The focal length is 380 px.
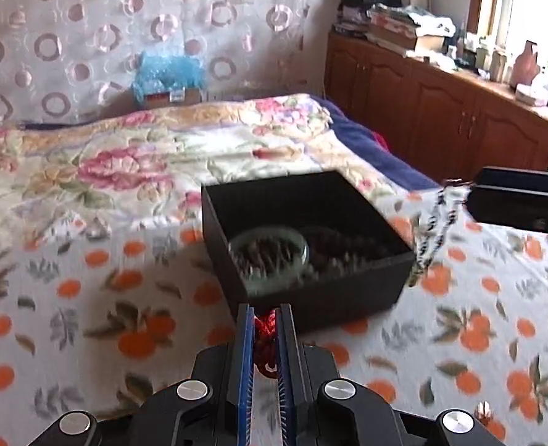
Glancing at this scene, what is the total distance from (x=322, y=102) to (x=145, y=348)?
1399mm

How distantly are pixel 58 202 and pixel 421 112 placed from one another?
152.3 centimetres

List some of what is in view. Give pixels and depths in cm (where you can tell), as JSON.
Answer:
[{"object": "pale green bangle", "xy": [269, 249]}, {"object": "black box", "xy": [309, 246], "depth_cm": 31.5}, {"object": "bed", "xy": [31, 308], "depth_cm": 24.9}]

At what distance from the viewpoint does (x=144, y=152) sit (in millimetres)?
1101

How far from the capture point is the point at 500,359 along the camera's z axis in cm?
24.6

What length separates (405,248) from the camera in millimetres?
264

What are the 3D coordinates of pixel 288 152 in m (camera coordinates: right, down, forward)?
(0.044, -0.213, 1.143)

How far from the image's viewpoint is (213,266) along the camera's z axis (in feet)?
0.998

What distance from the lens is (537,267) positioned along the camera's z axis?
34.0 cm

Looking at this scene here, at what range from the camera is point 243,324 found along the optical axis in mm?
109

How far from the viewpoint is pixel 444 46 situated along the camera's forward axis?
1.636 metres

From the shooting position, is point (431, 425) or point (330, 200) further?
point (330, 200)

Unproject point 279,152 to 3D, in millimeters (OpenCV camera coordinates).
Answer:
(16, -210, 1130)

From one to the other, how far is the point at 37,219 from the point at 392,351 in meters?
0.839

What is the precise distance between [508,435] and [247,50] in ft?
6.910

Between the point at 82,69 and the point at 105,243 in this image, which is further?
the point at 82,69

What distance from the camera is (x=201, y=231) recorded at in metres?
0.345

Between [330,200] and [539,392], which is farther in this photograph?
[330,200]
